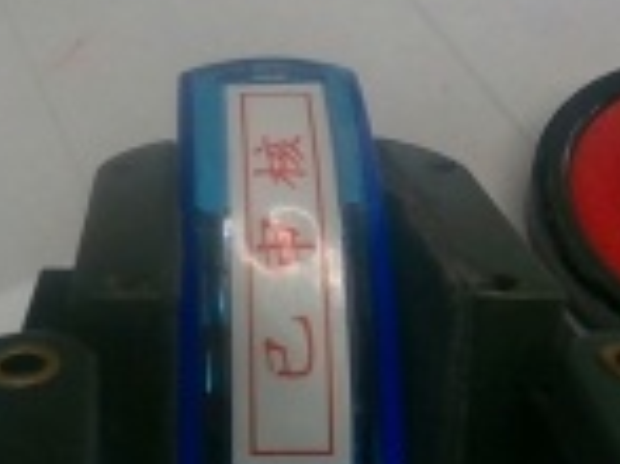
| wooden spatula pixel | No wooden spatula in view |
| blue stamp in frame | Yes |
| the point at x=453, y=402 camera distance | 3 inches |
